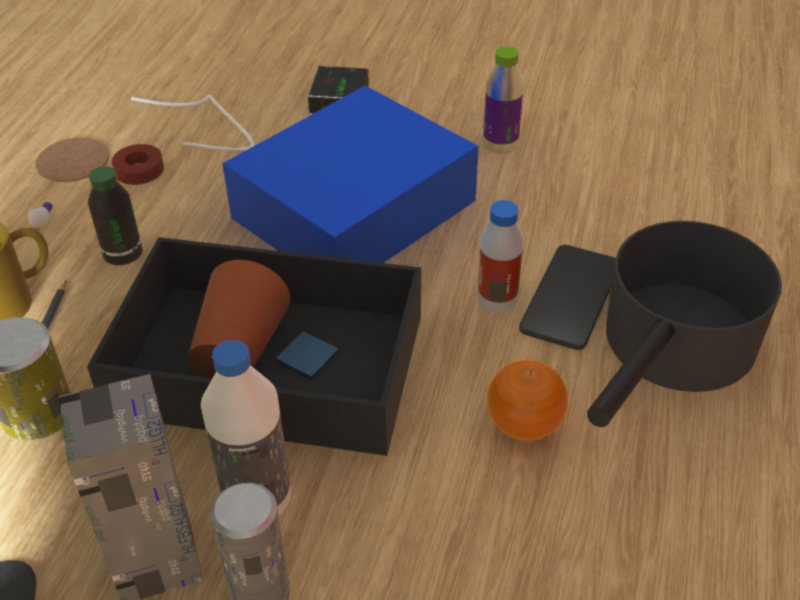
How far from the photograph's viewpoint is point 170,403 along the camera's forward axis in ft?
3.323

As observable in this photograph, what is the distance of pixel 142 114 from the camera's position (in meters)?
1.452

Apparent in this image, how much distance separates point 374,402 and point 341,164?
1.203 feet

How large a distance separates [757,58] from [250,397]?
3.492 ft

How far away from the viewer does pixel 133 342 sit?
1.089 m

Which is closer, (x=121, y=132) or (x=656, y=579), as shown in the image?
(x=656, y=579)

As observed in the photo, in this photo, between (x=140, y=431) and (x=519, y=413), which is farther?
(x=519, y=413)

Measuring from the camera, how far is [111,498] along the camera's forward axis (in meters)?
0.792

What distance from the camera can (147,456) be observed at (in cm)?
77.4

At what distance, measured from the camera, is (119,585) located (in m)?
0.871

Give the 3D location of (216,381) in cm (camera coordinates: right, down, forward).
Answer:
(-15.4, 6.8, 85.0)

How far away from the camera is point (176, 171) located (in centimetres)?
135.2

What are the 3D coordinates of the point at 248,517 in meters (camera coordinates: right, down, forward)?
(-0.119, 0.171, 0.798)

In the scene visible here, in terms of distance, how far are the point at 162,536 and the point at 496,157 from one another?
730 mm

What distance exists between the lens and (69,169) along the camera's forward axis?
4.434ft

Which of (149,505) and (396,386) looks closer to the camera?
(149,505)

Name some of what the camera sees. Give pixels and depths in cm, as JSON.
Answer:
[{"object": "bottle", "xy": [113, 218], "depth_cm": 116.9}]

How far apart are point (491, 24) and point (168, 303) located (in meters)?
0.766
